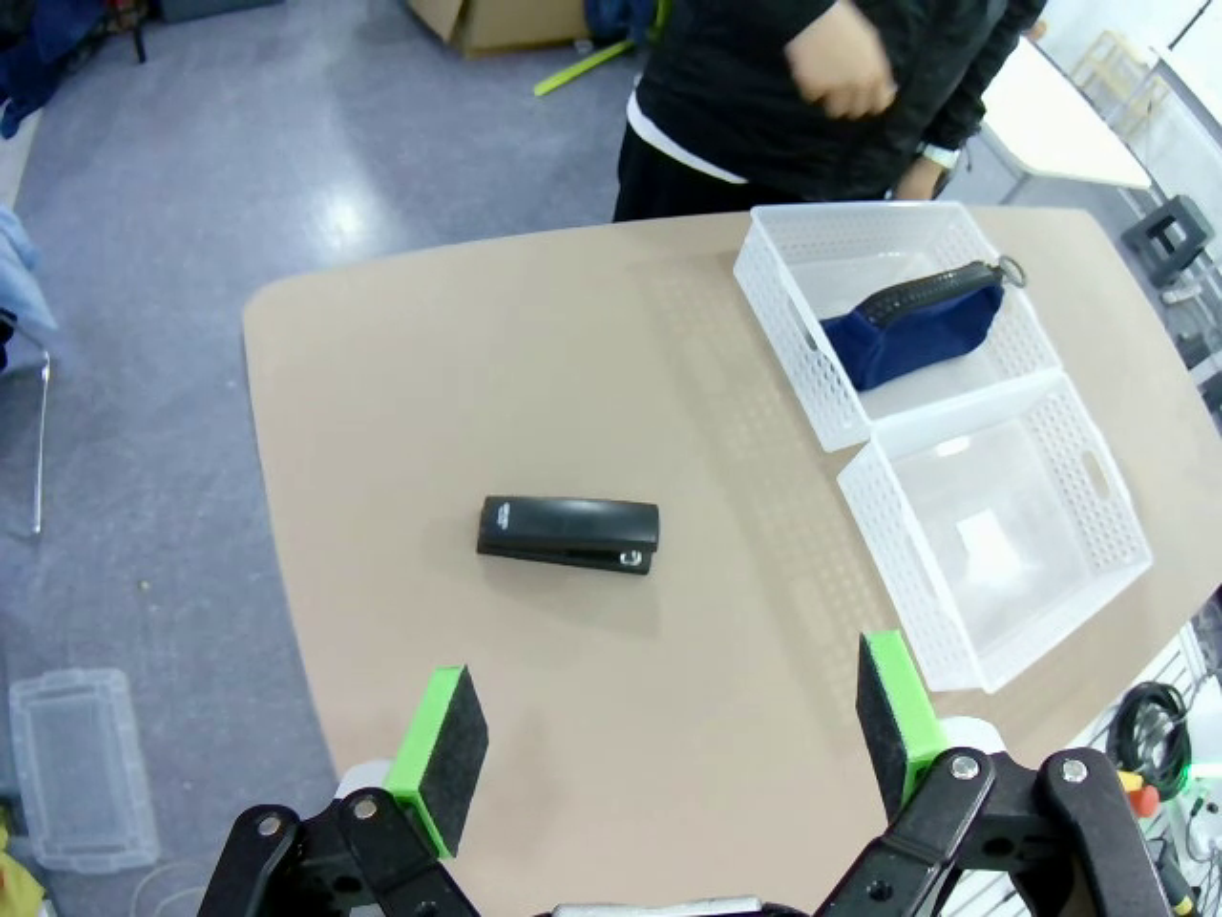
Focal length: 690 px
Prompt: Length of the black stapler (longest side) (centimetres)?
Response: 11.2cm

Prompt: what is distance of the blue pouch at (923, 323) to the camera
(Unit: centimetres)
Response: 56.7cm

